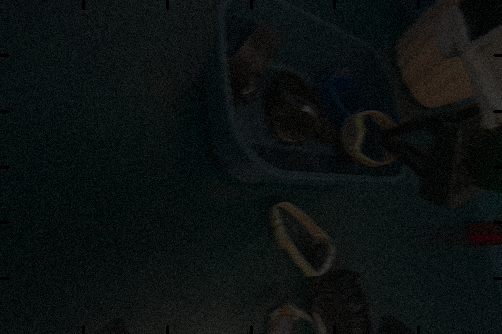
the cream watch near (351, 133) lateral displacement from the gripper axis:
right: 102 mm
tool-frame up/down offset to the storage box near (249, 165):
up: 6 mm
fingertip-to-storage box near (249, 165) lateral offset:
left: 4 mm
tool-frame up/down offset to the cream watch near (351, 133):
up: 5 mm
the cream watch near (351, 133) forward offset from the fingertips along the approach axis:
188 mm
